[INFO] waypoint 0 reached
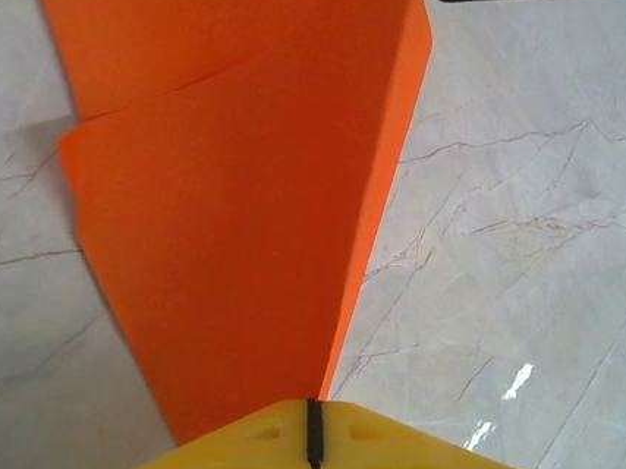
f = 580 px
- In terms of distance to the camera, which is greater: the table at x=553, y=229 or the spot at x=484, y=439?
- The table at x=553, y=229.
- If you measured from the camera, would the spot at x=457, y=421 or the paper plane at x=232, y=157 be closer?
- The paper plane at x=232, y=157.
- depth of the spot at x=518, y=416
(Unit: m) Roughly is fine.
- 0.16 metres.
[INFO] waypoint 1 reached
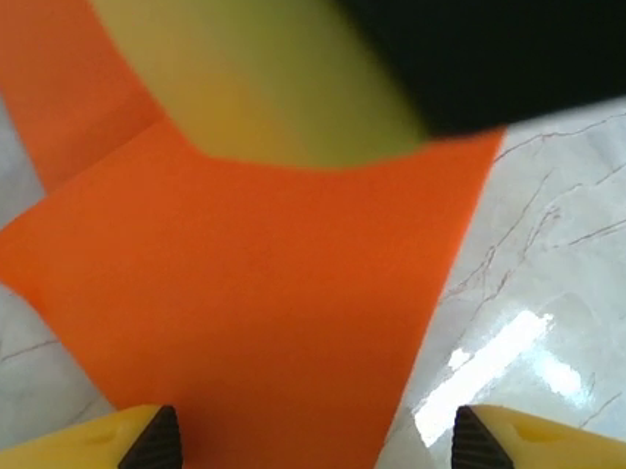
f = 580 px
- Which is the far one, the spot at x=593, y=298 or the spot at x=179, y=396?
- The spot at x=593, y=298.
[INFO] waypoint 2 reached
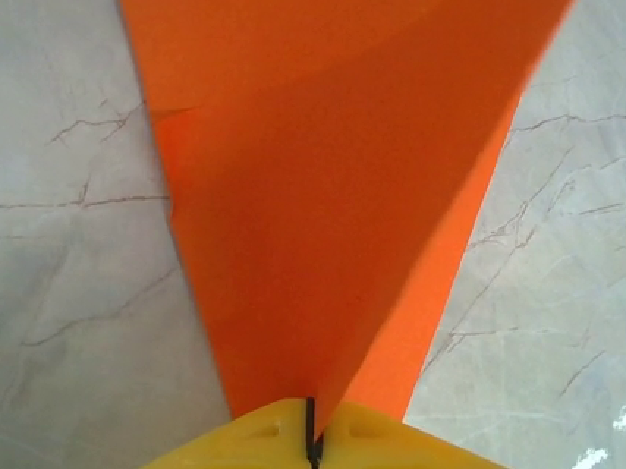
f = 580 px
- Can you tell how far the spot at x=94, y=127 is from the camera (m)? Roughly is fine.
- 0.09 metres.
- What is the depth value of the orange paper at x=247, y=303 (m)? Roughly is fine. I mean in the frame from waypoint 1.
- 0.11 metres.
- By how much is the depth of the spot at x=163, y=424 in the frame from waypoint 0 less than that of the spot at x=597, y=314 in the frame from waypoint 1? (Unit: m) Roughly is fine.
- 0.03 metres.
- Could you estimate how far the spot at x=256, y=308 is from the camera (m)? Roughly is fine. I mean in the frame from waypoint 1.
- 0.11 metres.
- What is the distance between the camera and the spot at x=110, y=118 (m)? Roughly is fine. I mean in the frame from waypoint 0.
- 0.09 metres.
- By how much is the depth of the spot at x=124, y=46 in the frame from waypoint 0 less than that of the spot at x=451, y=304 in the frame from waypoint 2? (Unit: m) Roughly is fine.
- 0.02 metres.
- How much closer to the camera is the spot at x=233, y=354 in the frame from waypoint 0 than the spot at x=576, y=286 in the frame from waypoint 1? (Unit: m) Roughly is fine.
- 0.02 metres.
